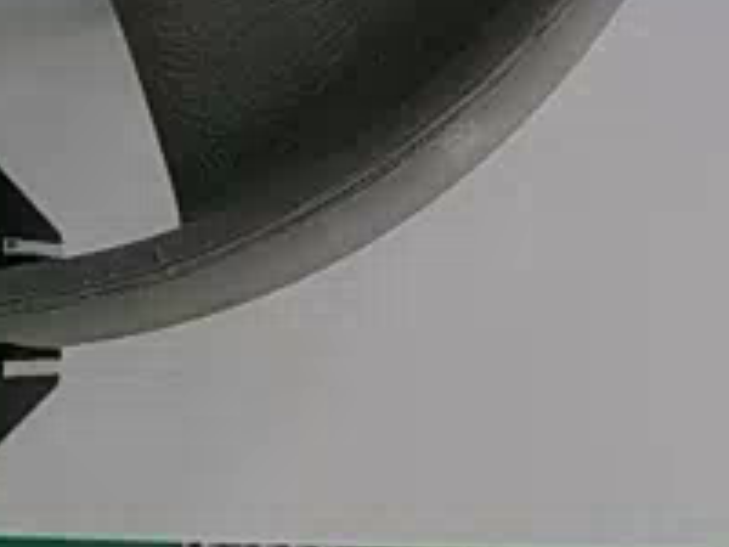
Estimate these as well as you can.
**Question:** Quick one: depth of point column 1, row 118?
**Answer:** 39.3 cm

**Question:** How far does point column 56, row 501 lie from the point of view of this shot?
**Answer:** 39.3 cm

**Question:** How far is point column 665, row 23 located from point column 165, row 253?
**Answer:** 34.4 cm

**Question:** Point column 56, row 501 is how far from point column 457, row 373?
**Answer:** 21.2 cm

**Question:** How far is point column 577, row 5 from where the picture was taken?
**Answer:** 12.6 cm

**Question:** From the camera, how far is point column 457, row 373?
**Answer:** 39.3 cm

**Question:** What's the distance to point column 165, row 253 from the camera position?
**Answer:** 12.7 cm

